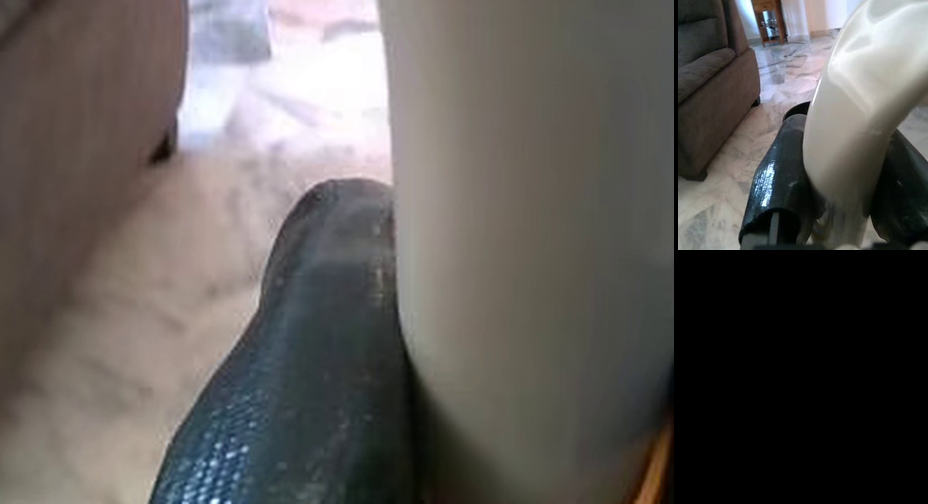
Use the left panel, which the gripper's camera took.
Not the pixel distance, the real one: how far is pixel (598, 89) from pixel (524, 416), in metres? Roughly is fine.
The distance is about 0.02 metres.
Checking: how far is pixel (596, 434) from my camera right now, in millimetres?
Somewhere near 64 millimetres.
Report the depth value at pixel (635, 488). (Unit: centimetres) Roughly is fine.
Around 7 centimetres.
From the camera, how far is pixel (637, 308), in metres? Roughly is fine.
Approximately 0.06 metres.
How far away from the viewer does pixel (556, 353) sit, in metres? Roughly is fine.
Roughly 0.06 metres.
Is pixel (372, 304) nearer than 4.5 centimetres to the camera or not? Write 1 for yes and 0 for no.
0
